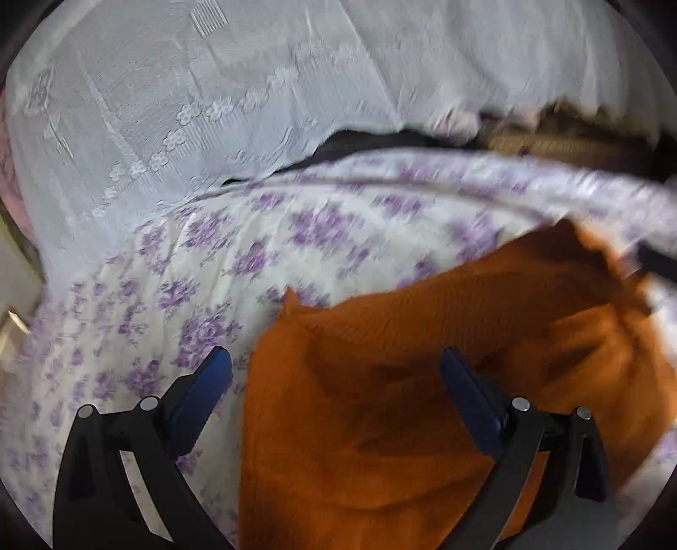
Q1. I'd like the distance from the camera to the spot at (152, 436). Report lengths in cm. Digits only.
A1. 4.7

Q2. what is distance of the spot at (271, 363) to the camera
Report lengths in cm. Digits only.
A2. 14.1

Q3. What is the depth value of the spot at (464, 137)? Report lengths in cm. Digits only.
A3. 37.8

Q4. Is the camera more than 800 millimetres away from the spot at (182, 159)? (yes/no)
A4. No.

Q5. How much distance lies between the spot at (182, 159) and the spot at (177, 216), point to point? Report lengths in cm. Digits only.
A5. 13.6

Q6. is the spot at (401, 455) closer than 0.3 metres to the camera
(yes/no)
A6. Yes.

